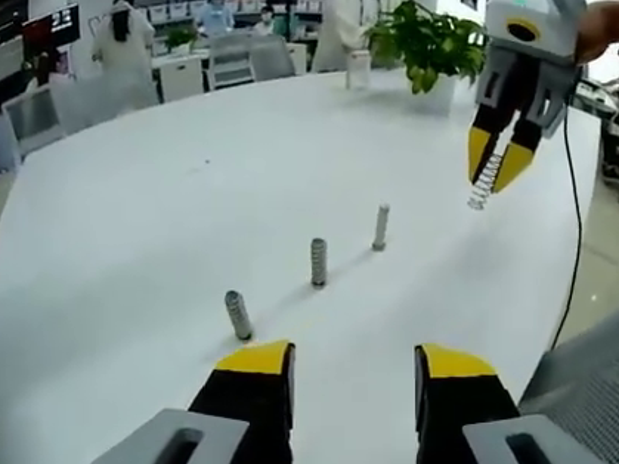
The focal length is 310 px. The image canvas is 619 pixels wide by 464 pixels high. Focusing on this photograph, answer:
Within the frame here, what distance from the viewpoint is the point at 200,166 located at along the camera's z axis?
1.803 feet

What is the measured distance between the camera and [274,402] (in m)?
0.08

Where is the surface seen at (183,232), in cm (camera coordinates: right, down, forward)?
(-16.8, 0.4, 39.5)

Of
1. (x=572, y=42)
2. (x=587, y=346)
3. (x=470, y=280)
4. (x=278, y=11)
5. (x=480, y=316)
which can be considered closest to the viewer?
(x=572, y=42)

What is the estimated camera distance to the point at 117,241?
0.38 m

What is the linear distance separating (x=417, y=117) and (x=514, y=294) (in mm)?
627

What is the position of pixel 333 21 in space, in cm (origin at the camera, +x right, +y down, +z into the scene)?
(8.5, -108.1, 135.1)

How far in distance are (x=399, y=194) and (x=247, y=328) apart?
0.31 m

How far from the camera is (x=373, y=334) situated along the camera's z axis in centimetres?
27.1

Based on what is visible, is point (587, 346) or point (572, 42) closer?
point (572, 42)

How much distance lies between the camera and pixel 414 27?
0.67 metres

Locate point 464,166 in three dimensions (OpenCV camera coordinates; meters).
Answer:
(0.295, -0.124, 0.537)

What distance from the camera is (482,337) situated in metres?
0.25

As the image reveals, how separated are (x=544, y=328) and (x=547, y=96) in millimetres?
231

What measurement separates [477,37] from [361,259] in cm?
73.9

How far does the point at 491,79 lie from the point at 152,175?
1.808 feet

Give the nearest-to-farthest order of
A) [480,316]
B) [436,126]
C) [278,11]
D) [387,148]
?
[480,316] < [387,148] < [436,126] < [278,11]

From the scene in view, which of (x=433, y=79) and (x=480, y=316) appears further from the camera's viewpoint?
(x=433, y=79)

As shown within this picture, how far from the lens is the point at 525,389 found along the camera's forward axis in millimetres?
206

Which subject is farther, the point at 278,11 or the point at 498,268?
the point at 278,11

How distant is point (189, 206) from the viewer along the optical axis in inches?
17.54

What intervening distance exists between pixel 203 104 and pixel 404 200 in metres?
0.77

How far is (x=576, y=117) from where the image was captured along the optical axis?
100.9 centimetres
